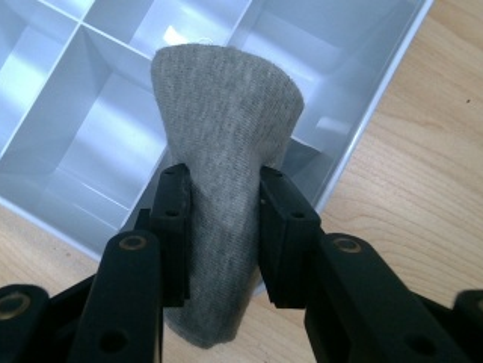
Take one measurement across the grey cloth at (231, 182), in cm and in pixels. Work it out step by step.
Physical span ≈ 7.6 cm
Endpoints: (224, 47), (240, 320)
Span in pixels = sqrt((240 - 224)^2 + (320 - 47)^2) = 273 px
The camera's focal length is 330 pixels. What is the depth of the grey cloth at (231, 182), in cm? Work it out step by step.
Distance = focal length * physical span / span in pixels = 330 * 7.6 / 273 = 9.2 cm
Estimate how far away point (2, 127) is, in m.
0.20
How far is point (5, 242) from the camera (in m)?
0.20
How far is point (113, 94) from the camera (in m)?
0.20
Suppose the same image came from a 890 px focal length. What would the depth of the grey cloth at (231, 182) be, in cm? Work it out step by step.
Distance = focal length * physical span / span in pixels = 890 * 7.6 / 273 = 24.8 cm
